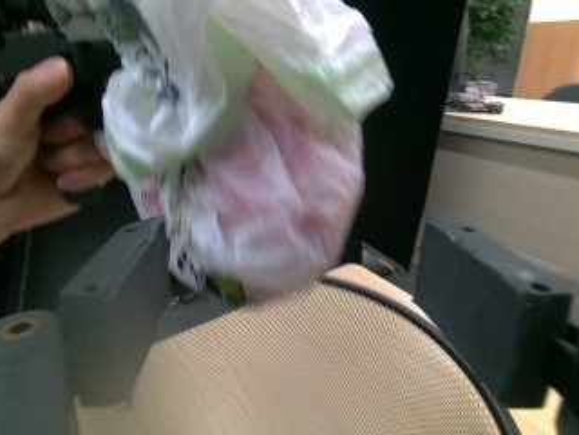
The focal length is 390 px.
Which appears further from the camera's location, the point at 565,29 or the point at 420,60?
the point at 565,29

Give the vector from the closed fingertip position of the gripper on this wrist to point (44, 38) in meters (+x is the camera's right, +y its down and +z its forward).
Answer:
(-0.136, -0.106, 0.094)

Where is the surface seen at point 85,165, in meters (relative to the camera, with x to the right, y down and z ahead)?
(-0.127, -0.032, 0.235)

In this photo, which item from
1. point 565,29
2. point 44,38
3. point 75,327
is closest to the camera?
point 75,327

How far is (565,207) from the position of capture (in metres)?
1.48

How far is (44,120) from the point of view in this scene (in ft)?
0.74

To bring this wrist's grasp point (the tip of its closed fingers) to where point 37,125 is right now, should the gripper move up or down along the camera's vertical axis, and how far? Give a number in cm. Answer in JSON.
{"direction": "up", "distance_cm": 6.0}

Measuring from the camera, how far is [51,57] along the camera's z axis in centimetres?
20.7

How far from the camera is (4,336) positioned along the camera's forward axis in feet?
0.20

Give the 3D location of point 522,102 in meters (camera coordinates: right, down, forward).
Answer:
(1.124, -0.558, 1.995)

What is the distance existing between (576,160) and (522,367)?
1.64m

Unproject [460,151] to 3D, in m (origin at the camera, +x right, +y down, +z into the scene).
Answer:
(0.728, -0.283, 1.744)

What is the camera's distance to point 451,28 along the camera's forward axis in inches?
51.35

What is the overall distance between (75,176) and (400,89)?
1.31 m

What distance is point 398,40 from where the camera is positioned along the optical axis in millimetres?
1305

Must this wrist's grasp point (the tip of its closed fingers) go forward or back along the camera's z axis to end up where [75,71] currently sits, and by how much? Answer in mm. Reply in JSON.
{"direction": "forward", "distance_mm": 99}

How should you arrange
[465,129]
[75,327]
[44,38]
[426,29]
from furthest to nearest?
[465,129] > [426,29] > [44,38] > [75,327]

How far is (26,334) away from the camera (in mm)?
63

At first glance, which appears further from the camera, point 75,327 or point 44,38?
point 44,38

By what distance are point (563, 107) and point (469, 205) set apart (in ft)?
1.98

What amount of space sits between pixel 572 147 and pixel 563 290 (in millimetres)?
1632

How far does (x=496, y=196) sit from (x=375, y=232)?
52.9cm

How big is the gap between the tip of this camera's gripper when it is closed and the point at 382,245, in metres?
1.55

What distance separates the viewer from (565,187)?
57.65 inches

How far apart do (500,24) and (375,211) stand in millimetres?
3181

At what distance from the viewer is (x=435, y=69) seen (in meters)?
1.35

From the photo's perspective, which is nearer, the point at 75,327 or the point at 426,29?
the point at 75,327
